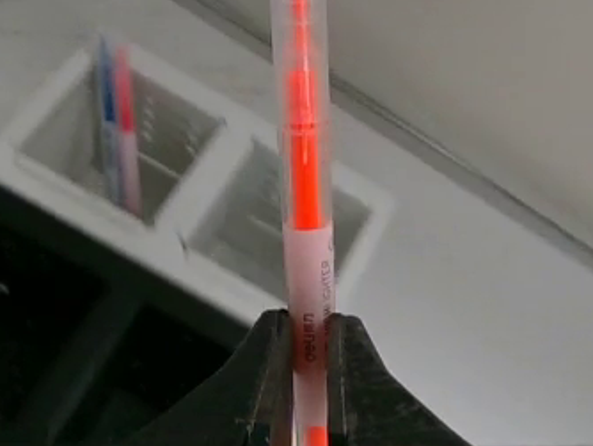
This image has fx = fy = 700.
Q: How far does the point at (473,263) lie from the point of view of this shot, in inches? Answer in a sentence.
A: The depth of the point at (473,263) is 20.9 inches.
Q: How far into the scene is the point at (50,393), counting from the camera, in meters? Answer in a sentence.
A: The point at (50,393) lies at roughly 0.298 meters from the camera.
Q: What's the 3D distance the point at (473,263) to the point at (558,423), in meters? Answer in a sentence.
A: The point at (473,263) and the point at (558,423) sit about 0.134 meters from each other.
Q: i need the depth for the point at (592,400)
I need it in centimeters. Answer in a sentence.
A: The z-distance from the camera to the point at (592,400) is 50.3 centimeters.
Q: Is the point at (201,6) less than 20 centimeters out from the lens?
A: No
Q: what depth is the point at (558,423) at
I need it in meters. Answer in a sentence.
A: The range from the camera to the point at (558,423) is 0.488 meters.
